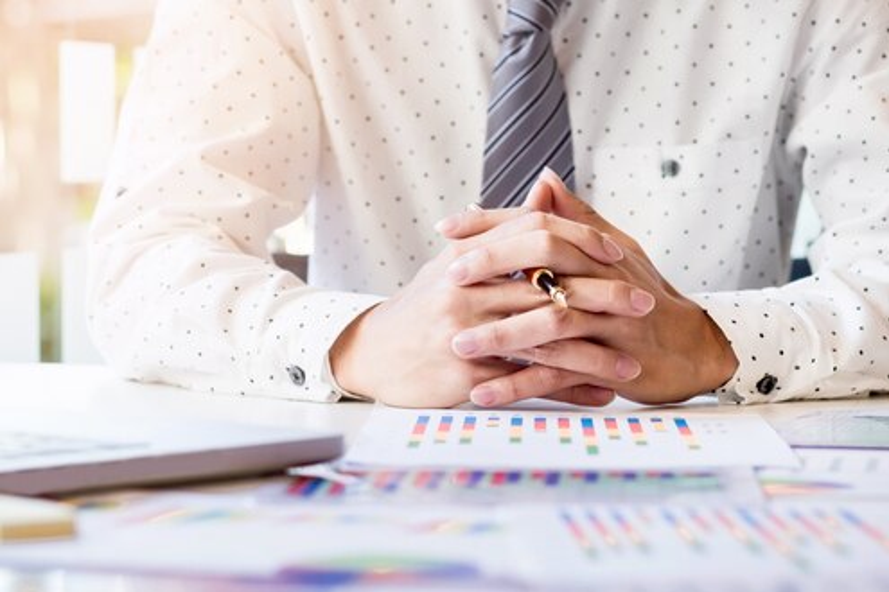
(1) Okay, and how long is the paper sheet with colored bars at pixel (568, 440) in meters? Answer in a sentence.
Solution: Based on the photo, the length of the paper sheet with colored bars at pixel (568, 440) is estimated at 0.27m.
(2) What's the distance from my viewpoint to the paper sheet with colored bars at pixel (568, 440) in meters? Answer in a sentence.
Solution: The paper sheet with colored bars at pixel (568, 440) has a depth from the camera of 1.46m.
